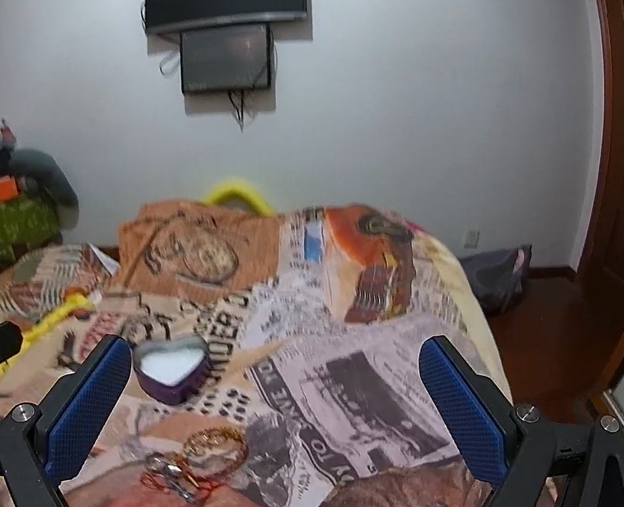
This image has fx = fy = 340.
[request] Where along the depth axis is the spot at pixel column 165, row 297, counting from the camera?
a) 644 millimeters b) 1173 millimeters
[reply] a
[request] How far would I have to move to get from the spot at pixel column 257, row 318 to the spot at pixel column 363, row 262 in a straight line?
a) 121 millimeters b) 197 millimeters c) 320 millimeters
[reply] c
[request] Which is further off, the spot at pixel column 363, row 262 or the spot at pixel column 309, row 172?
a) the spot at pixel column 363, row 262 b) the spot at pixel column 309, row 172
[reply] b
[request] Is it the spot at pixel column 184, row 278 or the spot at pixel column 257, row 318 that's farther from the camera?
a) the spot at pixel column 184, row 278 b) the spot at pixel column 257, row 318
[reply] a
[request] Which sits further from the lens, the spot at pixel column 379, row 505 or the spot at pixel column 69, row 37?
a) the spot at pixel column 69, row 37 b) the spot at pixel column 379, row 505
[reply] a
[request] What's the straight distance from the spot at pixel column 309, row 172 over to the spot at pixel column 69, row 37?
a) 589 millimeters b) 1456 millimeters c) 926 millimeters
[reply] b
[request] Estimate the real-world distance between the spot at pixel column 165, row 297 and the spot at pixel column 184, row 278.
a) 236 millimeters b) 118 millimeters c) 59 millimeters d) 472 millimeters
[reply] c
